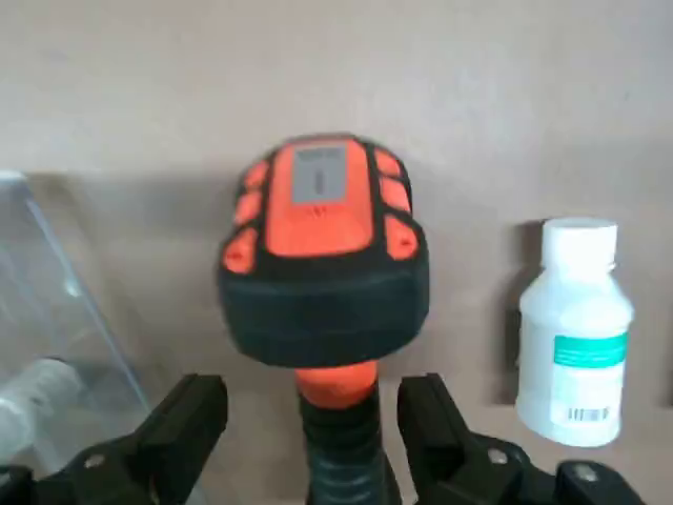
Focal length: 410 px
What's the distance to the spot at x=196, y=164 from the camera position? From the lens, the spot at x=196, y=164 is about 7.7 inches away.
Range to the white bottle located at x=573, y=337? The white bottle located at x=573, y=337 is at a depth of 6.8 inches.
How much is the distance from the white bottle located at x=573, y=337 to the spot at x=265, y=426? The segment joining the white bottle located at x=573, y=337 and the spot at x=265, y=426 has a length of 6.6 inches.
Which of these is closer to the viewer: the spot at x=144, y=168 or the spot at x=265, y=426? Comparing the spot at x=144, y=168 and the spot at x=265, y=426, the smaller distance from the camera belongs to the spot at x=144, y=168.
